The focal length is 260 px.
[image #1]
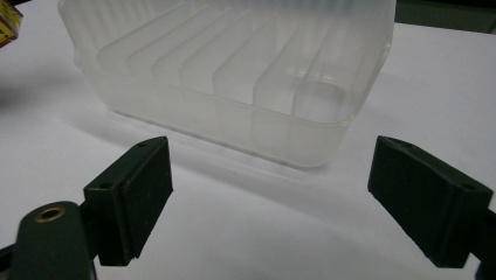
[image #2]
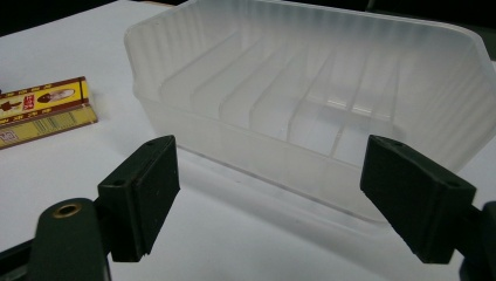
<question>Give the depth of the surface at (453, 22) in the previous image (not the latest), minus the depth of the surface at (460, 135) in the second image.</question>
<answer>119.8cm</answer>
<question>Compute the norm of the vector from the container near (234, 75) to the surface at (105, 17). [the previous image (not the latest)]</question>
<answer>about 13.6cm</answer>
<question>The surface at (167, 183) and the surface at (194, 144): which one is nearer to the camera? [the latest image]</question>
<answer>the surface at (167, 183)</answer>
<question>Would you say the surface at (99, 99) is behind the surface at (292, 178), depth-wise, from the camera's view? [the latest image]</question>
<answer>yes</answer>
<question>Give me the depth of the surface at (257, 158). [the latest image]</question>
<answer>about 17.8cm</answer>
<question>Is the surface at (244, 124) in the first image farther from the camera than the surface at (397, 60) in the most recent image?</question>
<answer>no</answer>
